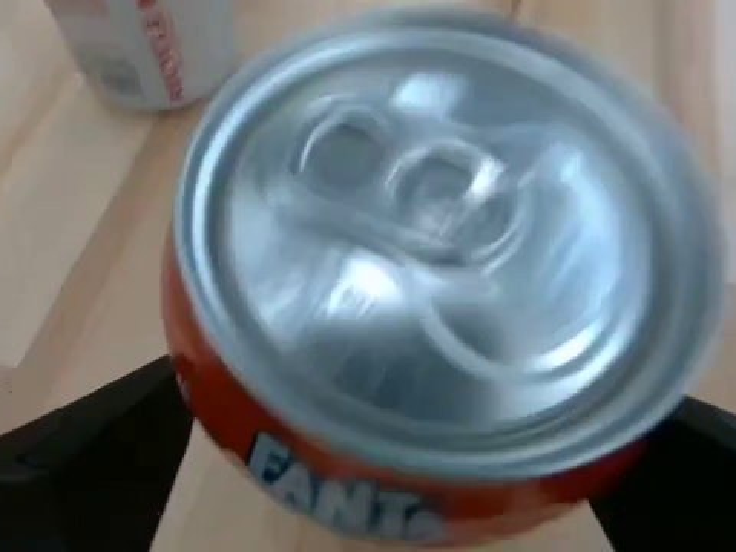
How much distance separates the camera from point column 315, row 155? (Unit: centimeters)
6.3 cm
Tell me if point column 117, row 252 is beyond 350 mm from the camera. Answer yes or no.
no
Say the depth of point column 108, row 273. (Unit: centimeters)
17.1 cm
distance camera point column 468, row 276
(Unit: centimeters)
6.2 cm
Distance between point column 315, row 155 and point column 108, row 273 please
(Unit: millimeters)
139 mm
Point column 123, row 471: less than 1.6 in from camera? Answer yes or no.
no
